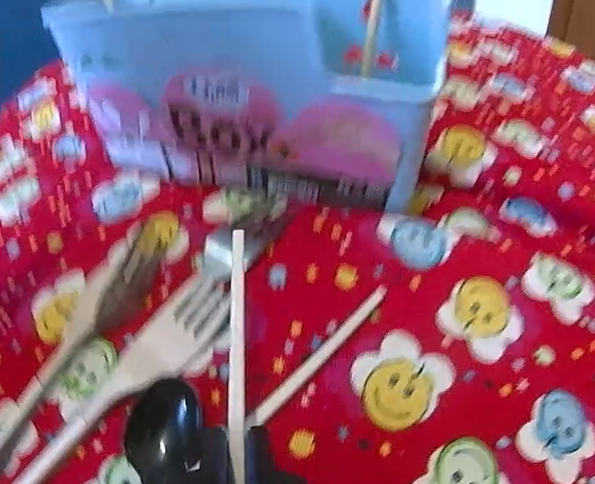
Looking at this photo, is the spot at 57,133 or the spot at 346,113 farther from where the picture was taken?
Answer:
The spot at 57,133 sits farther back.
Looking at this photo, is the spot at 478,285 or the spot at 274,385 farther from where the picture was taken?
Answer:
The spot at 478,285 sits farther back.
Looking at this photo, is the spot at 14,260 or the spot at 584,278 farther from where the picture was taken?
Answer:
The spot at 14,260 sits farther back.
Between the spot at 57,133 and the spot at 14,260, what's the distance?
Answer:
I'd say 13.5cm.
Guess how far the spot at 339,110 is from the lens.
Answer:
Approximately 17.2cm.
